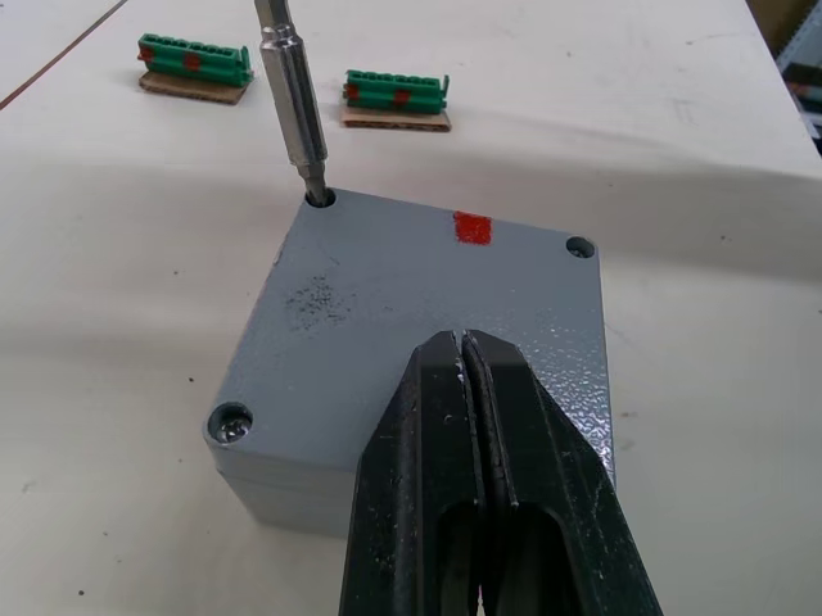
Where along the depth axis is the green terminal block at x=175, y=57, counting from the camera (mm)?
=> Depth: 217 millimeters.
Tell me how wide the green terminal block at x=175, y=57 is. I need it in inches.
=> roughly 0.6 inches
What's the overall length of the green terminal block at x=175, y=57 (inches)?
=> It's 1.8 inches long.
